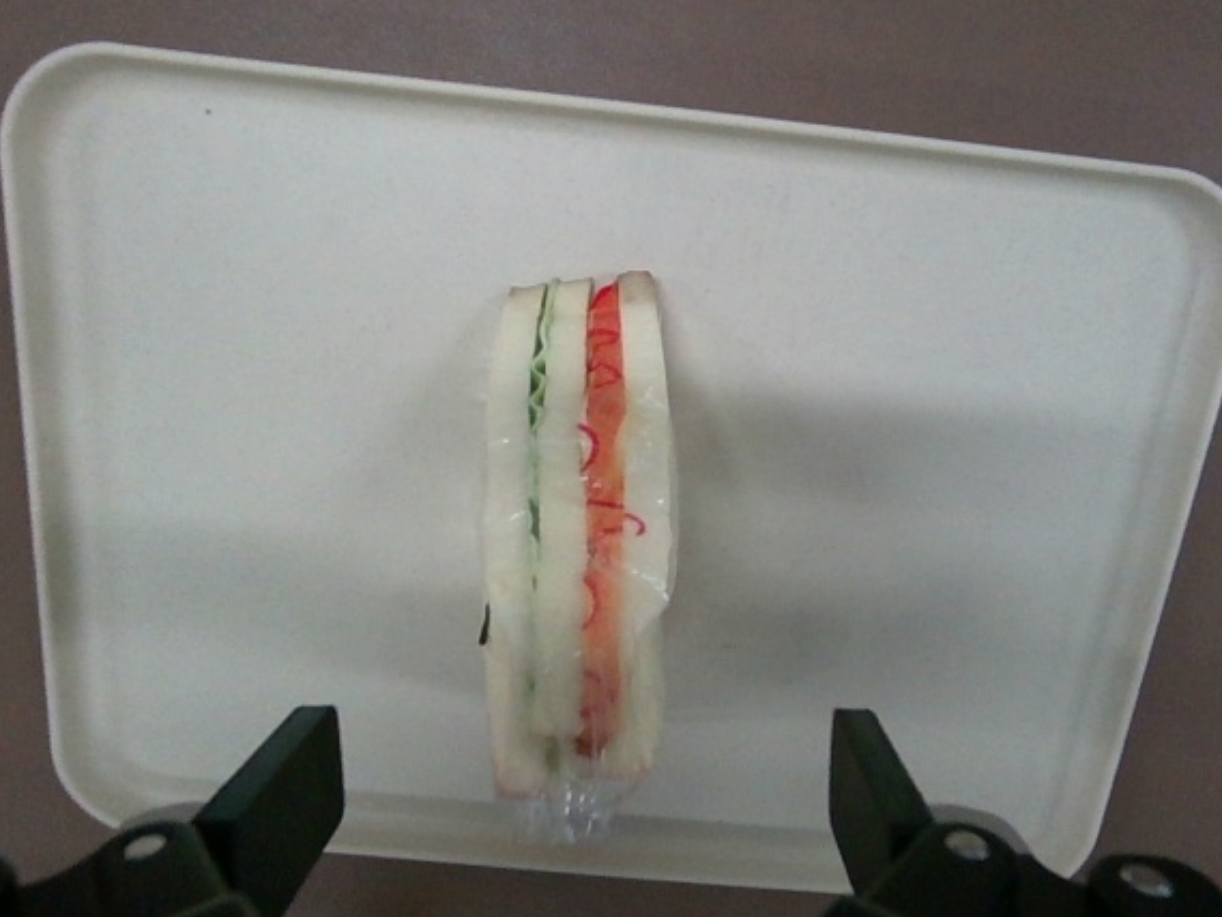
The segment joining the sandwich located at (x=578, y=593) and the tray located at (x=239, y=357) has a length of 145 millimeters.
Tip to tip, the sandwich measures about 149 millimeters.
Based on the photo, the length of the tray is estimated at 378 millimeters.
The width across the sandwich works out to 48 millimeters.
